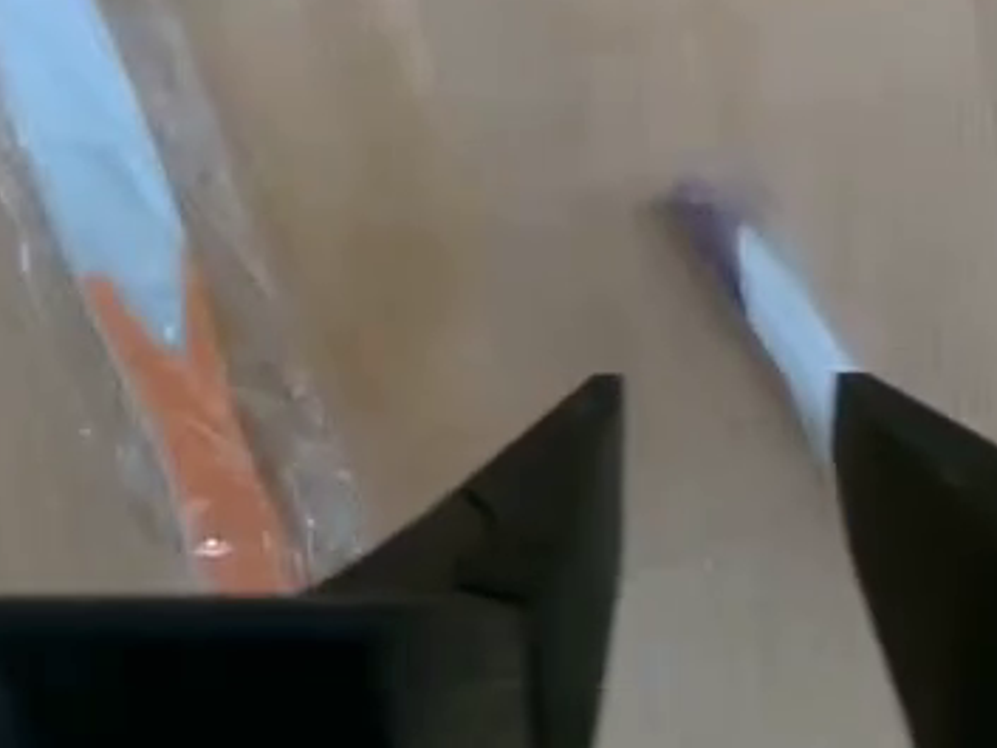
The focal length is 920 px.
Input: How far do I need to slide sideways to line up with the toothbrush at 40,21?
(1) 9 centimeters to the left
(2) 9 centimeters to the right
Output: (1) 9 centimeters to the left
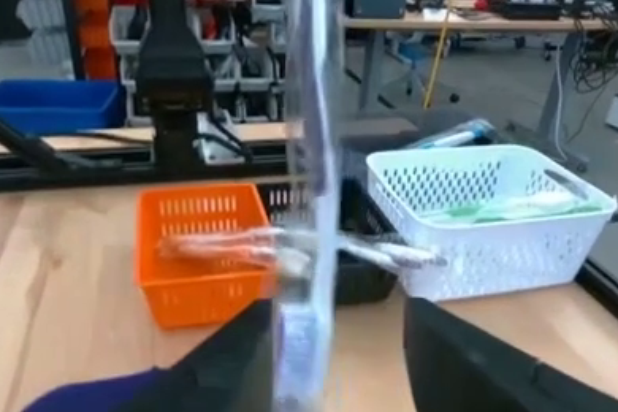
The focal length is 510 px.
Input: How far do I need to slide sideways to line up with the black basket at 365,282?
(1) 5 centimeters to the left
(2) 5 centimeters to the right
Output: (2) 5 centimeters to the right
